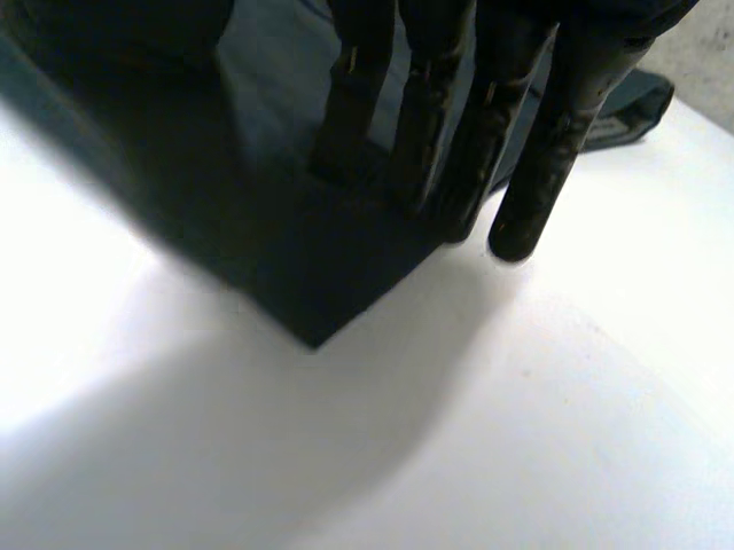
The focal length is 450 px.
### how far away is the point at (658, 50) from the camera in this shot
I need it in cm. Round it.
57cm

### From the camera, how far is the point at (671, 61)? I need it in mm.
568mm

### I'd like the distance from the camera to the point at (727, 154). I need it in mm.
526mm

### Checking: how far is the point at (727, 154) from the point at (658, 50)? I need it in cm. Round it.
16cm

